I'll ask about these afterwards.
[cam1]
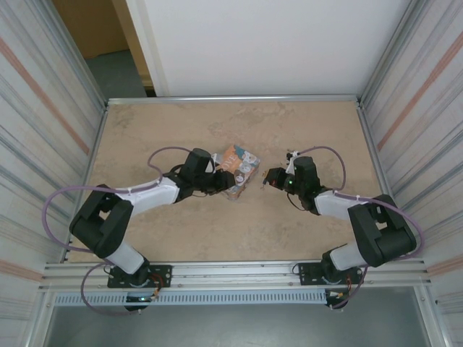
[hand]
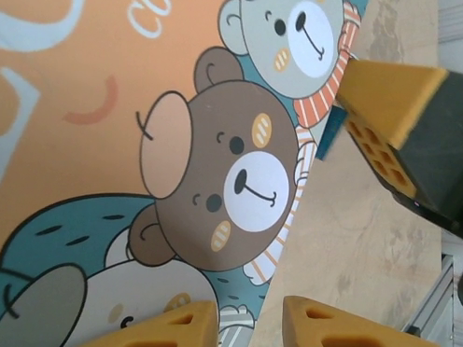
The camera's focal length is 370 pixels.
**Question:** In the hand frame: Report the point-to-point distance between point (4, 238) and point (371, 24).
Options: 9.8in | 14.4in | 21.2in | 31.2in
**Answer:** 14.4in

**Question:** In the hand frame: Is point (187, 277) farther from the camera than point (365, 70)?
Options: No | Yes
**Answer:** No

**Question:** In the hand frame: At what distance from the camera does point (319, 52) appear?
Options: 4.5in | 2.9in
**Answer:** 4.5in

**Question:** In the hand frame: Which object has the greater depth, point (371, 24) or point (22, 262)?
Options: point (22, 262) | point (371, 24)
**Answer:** point (371, 24)

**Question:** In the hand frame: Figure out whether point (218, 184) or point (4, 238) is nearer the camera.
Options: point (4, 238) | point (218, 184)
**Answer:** point (4, 238)

